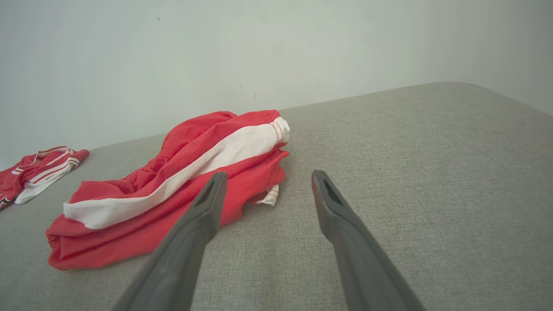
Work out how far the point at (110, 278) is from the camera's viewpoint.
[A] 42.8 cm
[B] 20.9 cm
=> B
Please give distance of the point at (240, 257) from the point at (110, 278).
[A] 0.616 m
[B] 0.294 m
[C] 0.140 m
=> C
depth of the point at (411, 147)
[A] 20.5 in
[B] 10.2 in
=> B
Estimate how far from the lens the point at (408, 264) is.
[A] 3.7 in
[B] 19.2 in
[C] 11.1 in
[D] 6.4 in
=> D
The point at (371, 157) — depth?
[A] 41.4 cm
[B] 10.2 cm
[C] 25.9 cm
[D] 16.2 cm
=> C
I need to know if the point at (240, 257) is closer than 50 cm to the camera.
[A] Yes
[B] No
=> A
